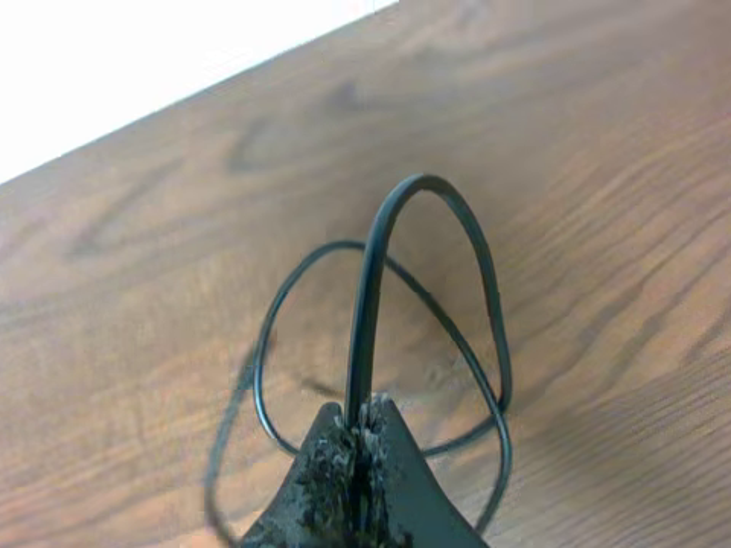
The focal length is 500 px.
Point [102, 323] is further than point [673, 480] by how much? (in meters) 0.083 meters
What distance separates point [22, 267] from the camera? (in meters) 0.368 meters
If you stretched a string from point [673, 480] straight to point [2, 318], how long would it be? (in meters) 0.443 meters
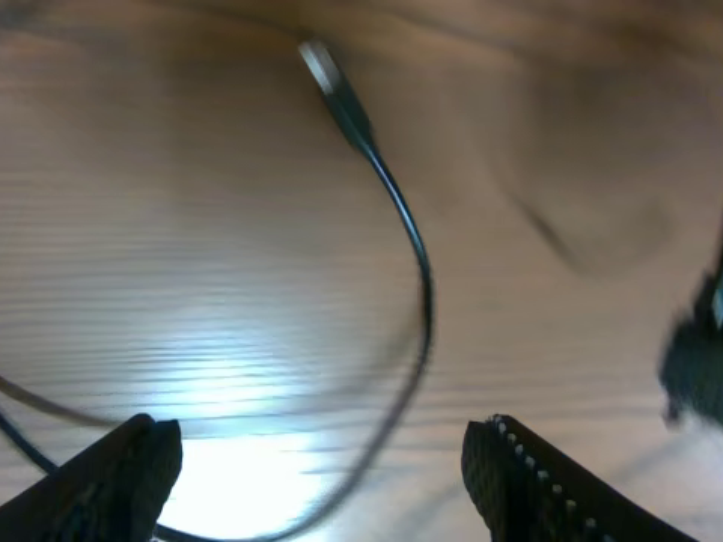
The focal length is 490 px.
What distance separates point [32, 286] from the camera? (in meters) 0.174 meters
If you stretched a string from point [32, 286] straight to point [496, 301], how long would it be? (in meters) 0.194 meters
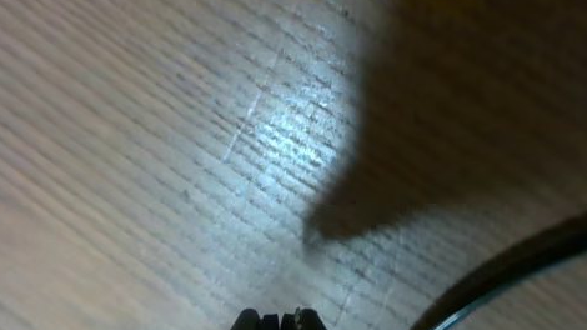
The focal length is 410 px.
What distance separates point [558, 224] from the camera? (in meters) 0.089 meters
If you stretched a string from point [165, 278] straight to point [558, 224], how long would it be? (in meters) 0.112 meters
